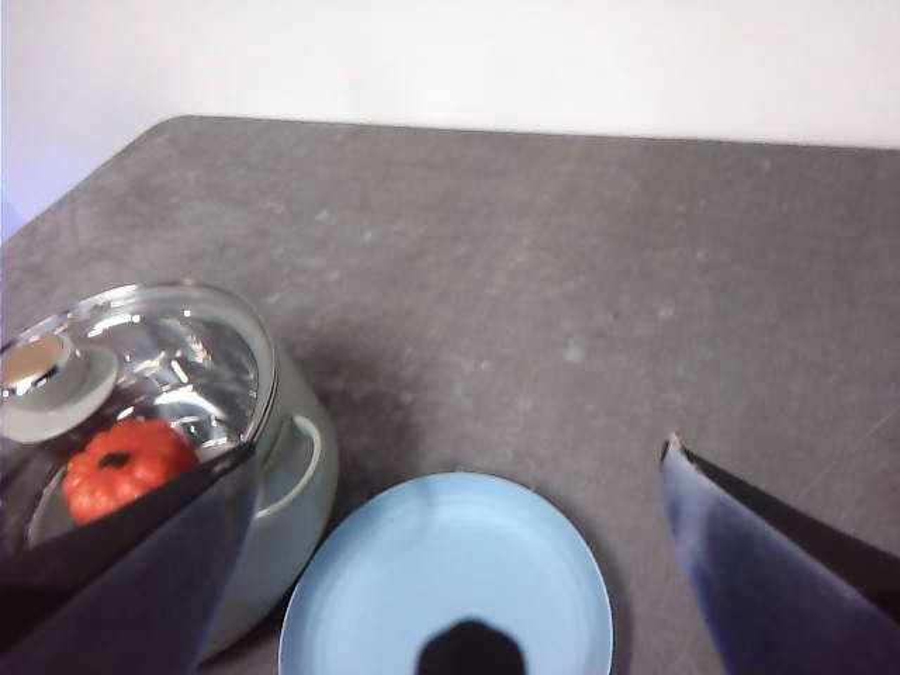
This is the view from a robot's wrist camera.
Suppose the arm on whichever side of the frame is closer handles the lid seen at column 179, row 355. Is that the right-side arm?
no
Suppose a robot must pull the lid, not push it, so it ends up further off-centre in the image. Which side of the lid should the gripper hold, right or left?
left
